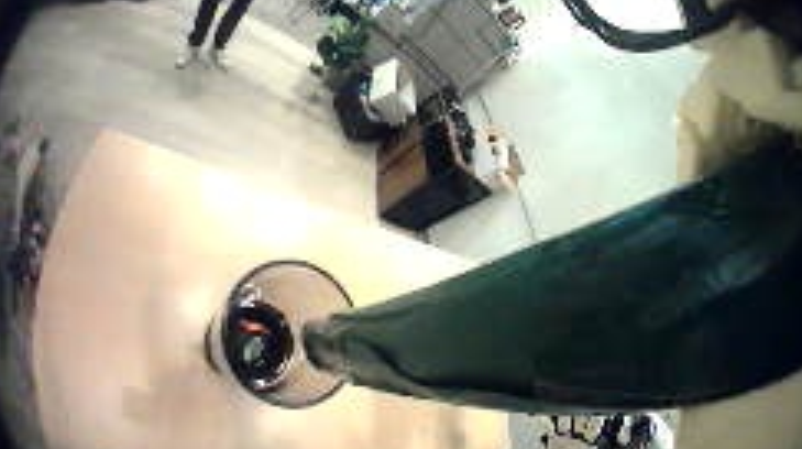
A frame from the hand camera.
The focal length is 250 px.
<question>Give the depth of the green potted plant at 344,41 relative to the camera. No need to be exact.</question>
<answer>around 1278 millimeters</answer>
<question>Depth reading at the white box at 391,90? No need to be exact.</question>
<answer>around 1464 millimeters</answer>
